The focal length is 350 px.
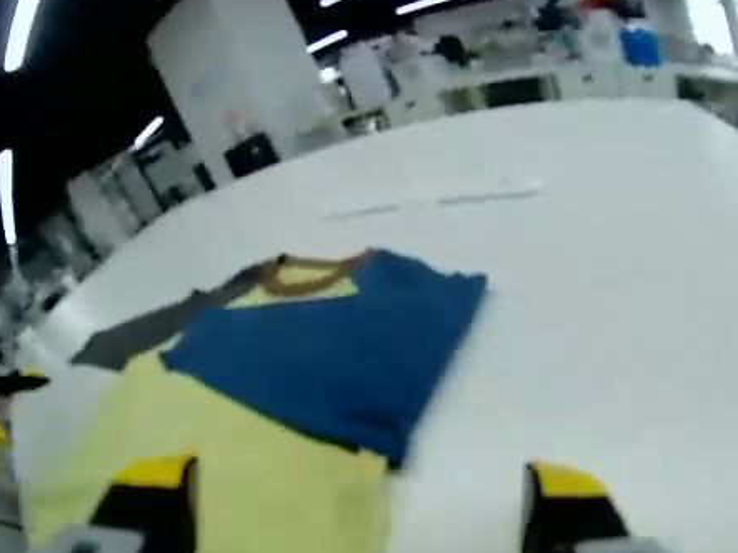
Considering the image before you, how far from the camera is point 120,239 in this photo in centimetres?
475.4

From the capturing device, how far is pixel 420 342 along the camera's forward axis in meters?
0.216

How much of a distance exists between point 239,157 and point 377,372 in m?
2.733

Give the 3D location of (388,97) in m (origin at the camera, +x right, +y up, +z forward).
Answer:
(0.149, 1.255, 2.212)

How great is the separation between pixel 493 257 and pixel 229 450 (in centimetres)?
24.6

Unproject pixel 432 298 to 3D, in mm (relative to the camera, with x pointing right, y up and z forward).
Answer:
(46, -16, 249)

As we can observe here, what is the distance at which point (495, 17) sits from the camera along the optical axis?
4.466 meters

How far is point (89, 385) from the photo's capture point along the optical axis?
0.350 metres

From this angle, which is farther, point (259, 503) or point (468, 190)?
point (468, 190)

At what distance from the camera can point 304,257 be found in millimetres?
411

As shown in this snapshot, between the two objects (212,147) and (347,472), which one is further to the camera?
(212,147)

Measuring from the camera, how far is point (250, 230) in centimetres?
61.1

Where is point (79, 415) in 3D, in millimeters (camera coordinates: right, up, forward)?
(-358, -166, 295)

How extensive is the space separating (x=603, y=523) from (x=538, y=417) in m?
0.095

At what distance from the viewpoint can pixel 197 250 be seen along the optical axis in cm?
66.1

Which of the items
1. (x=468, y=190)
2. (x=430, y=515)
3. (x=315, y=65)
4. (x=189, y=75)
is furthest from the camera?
(x=315, y=65)

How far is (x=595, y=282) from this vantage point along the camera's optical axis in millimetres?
207

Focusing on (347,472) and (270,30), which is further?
(270,30)

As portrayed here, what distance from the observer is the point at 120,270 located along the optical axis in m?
0.941

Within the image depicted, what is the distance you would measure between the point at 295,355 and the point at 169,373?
0.498 feet

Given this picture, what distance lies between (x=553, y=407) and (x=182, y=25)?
3.451 m

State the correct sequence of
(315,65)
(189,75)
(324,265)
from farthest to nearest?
(315,65) > (189,75) > (324,265)

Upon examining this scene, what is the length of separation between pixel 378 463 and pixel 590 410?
10.9 cm
